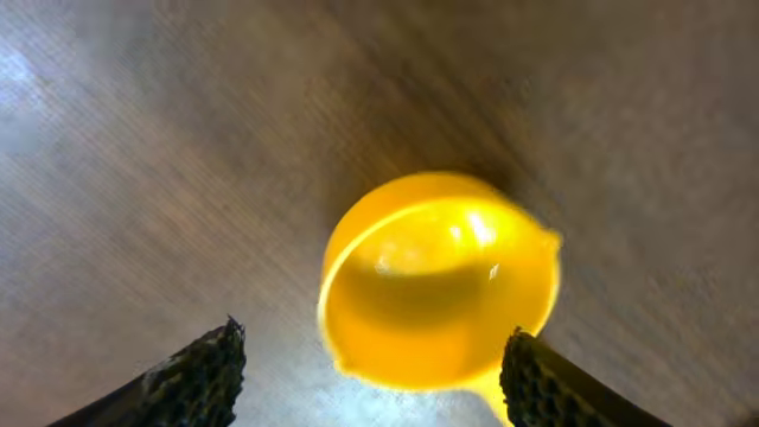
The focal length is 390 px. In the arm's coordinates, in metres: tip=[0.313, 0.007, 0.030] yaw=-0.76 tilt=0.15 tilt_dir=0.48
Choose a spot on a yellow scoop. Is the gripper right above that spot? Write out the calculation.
Yellow scoop: pixel (439, 285)
Spot straight below the gripper: (372, 286)
Gap right in the picture ≈ 0.023 m
Gap up in the picture ≈ -0.002 m
Picture right, in the arm's axes = (cos(yaw), sin(yaw)) = (cos(-0.76), sin(-0.76)) = (0.725, -0.689)
Picture up, in the arm's axes = (-sin(yaw), cos(yaw)) = (0.689, 0.725)
Move = gap right × picture right + gap up × picture up = 0.023 × (0.725, -0.689) + (-0.002) × (0.689, 0.725) = (0.015, -0.017) m
Goal = tip + move = (0.313, 0.007) + (0.015, -0.017) = (0.328, -0.010) m
Distance to move = √(0.015² + (-0.017)²) = 0.023 m
Lined up (within 0.02 m)? 0.023 ≥ 0.02, so no
